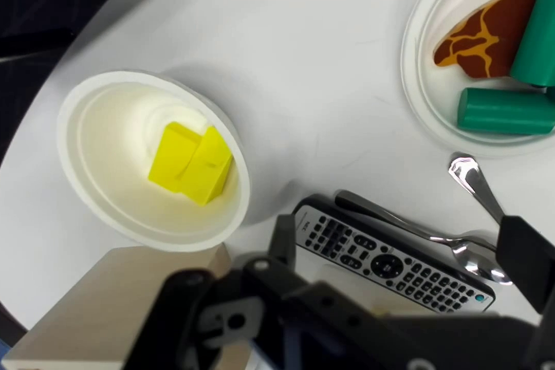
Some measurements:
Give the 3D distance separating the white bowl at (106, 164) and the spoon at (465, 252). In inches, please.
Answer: 12.6 in
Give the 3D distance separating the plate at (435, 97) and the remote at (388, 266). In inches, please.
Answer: 6.0 in
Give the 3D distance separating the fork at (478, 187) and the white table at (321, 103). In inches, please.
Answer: 5.8 in
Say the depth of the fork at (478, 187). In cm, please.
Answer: 31.3 cm
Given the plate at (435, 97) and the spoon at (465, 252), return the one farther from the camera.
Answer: The spoon
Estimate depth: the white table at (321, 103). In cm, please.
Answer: 29.9 cm
